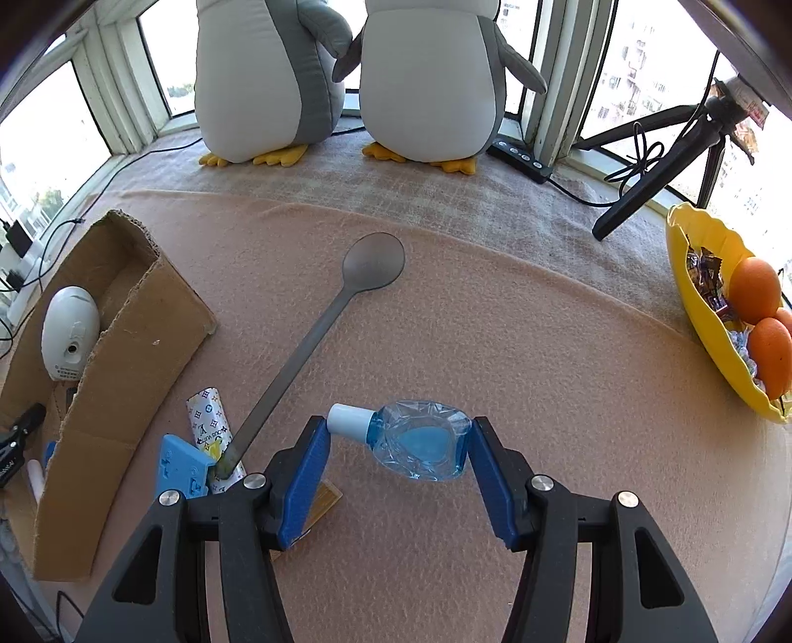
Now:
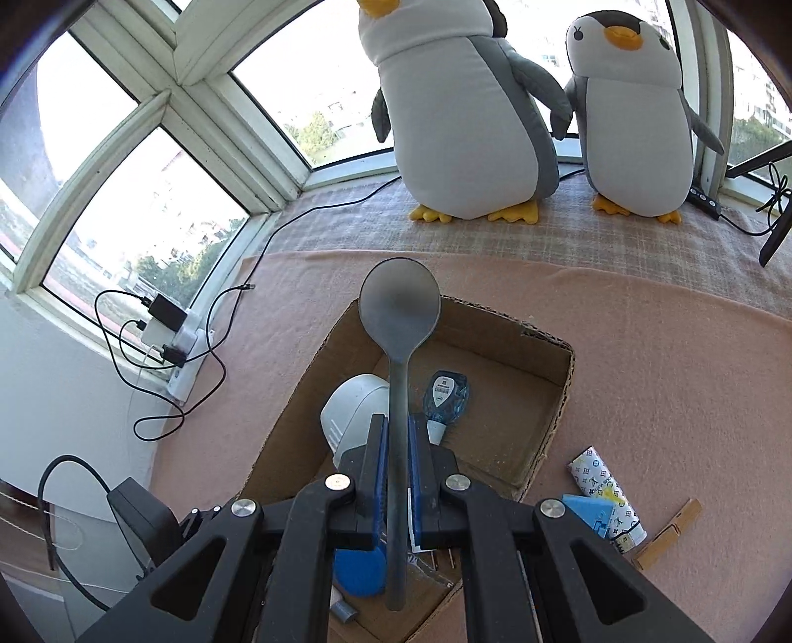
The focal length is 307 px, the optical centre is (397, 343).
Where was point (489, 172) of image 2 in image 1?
[252, 114]
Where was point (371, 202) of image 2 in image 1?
[190, 148]
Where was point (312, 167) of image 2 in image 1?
[172, 114]
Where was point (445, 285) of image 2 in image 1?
[178, 219]
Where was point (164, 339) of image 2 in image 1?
[11, 263]
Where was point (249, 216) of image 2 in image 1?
[110, 156]
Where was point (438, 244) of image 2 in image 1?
[202, 184]
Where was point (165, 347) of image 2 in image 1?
[10, 272]
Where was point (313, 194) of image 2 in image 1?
[162, 139]
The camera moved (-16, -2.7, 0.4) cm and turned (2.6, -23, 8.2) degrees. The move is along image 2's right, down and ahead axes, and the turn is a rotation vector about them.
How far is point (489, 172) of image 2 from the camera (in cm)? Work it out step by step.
Match in image 1: (252, 114)
Lens distortion: too large to triangulate
Depth by eye ≈ 24.9 cm
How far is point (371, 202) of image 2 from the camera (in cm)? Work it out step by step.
Match in image 1: (190, 148)
Lens distortion: too large to triangulate
Depth by eye ≈ 41.7 cm
